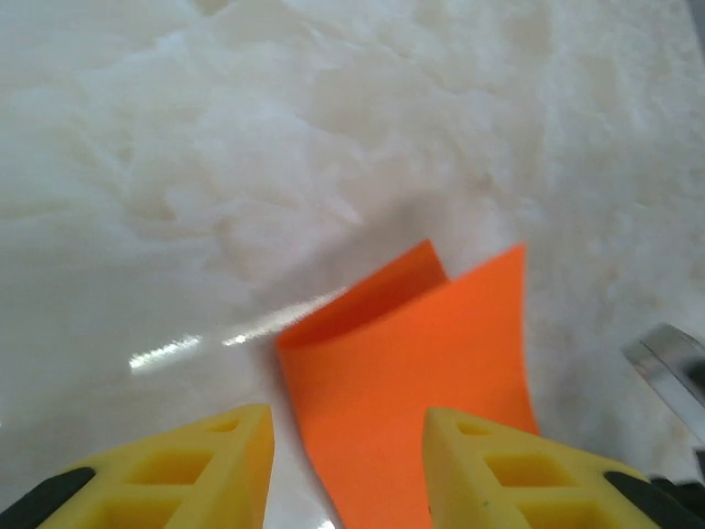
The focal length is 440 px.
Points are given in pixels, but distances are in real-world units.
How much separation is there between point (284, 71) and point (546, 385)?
18.8 cm

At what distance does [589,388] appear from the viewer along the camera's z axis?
0.765 feet

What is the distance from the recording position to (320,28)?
17.5 cm

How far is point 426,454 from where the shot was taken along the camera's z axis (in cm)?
9.1

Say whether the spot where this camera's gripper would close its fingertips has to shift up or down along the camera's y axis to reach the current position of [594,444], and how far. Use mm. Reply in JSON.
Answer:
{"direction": "down", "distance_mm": 59}

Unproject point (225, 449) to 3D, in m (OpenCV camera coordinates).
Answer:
(-0.020, 0.030, 0.071)

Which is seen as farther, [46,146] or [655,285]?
[655,285]

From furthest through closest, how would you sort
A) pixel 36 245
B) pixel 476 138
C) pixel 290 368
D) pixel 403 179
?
1. pixel 476 138
2. pixel 403 179
3. pixel 290 368
4. pixel 36 245

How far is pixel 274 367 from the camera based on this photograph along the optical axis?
142 mm

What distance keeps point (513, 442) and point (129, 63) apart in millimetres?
146

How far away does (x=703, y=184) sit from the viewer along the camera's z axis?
0.370 meters

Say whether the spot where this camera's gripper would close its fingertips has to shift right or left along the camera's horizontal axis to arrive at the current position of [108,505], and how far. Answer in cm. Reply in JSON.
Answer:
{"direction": "left", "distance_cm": 3.3}

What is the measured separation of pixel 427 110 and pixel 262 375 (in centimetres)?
13.9

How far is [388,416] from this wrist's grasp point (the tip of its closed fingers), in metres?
0.073

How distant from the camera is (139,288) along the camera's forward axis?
0.124 m

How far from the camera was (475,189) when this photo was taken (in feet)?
0.688

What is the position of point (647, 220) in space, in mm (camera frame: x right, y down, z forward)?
(212, -33, 302)

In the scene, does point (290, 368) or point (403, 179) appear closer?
point (290, 368)

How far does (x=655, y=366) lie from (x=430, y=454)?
0.104 metres

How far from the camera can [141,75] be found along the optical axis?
0.439ft

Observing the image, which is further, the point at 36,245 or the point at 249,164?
the point at 249,164

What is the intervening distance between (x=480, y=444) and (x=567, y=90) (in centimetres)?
27.3

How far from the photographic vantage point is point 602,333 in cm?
24.9

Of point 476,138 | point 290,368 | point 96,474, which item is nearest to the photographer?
point 96,474

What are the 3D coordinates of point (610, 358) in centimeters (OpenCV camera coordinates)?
(15.4, 5.2, 24.9)

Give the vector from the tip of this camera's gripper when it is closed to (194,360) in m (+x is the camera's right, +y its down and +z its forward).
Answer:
(-0.046, -0.007, 0.035)
